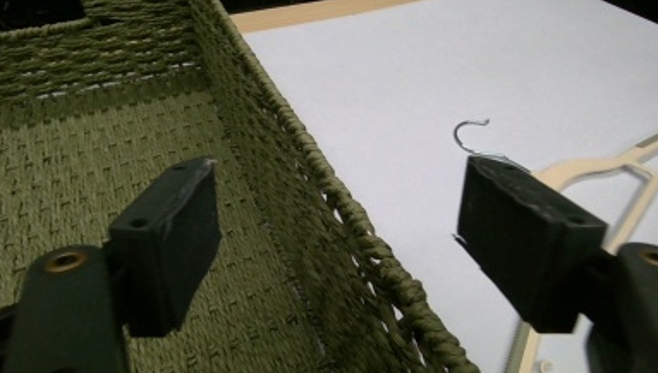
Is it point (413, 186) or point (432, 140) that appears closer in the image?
point (413, 186)

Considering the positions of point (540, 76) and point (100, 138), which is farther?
point (540, 76)

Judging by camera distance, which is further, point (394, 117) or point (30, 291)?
point (394, 117)

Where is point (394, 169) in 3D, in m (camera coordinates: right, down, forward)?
(0.054, -0.014, 0.314)

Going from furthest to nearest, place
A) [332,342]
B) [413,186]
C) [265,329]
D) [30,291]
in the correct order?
[413,186] → [265,329] → [332,342] → [30,291]

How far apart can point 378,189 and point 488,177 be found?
20.5 centimetres

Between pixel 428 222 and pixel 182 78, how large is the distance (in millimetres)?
276

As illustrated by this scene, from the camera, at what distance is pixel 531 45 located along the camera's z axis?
18.76 inches

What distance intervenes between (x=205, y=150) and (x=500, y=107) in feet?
0.957

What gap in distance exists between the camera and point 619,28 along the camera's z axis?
0.526 metres

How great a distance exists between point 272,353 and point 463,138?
24.9 cm

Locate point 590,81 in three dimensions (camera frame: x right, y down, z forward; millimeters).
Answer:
(295, -119, 428)

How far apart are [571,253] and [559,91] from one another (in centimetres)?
40.9

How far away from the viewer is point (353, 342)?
0.158 metres

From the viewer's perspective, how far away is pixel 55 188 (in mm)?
268

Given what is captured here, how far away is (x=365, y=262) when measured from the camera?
0.125 metres

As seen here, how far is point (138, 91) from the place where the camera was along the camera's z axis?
0.351m

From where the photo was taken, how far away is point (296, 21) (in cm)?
50.5

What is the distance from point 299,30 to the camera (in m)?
0.464

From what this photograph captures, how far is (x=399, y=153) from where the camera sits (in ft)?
1.069

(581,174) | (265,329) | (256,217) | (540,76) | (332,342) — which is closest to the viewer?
(332,342)

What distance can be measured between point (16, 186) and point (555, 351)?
380 millimetres

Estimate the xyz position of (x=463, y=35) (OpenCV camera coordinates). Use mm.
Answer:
(172, -195, 483)
